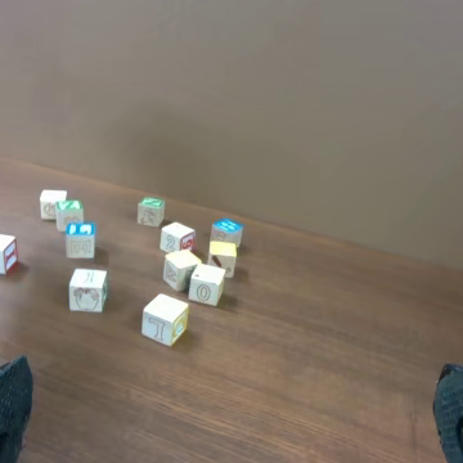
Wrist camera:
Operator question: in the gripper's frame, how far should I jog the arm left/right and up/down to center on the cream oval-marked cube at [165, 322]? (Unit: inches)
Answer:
Shift 2.4 inches to the left and 5.8 inches down.
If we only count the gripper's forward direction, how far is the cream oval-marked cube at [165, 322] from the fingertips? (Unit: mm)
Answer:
It's 219 millimeters.
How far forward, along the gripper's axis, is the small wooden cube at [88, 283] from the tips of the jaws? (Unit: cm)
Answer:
25.5 centimeters along the approach axis.
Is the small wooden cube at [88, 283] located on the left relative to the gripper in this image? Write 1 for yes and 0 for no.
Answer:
1
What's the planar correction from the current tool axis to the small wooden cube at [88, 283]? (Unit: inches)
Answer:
Aligning the claw with the small wooden cube at [88, 283] in gripper coordinates takes 5.4 inches to the left and 5.2 inches down.
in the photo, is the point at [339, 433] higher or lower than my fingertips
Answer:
In the photo, the point at [339, 433] appears lower than the fingertips.
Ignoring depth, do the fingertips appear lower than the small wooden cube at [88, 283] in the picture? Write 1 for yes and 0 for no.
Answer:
1.
